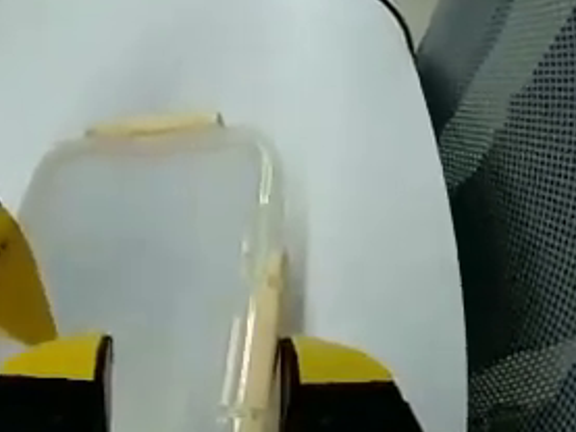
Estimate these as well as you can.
How far is the white table seen at (204, 17) from where the picture was taken? The distance from the camera to the white table seen at (204, 17) is 32.9 centimeters.
Taking the yellow latches seen at (260, 318) as the closer one, how much farther is the spot at (446, 113)? The depth offset of the spot at (446, 113) relative to the yellow latches seen at (260, 318) is 14.4 centimeters.
Tell me if the spot at (367, 65) is farther away than the spot at (504, 50). True or false? true
between the spot at (192, 171) and the spot at (88, 79) which is further from camera Of the spot at (192, 171) and the spot at (88, 79), the camera is farther from the spot at (88, 79).
ok so the spot at (23, 156) and the spot at (298, 181), which one is further away from the camera in this shot Comparing how far the spot at (23, 156) and the spot at (298, 181) are from the camera, the farther is the spot at (23, 156).
How far do you reckon the white table seen at (204, 17) is from the yellow latches seen at (260, 318)? The distance separating the white table seen at (204, 17) and the yellow latches seen at (260, 318) is roughly 28.3 centimeters.
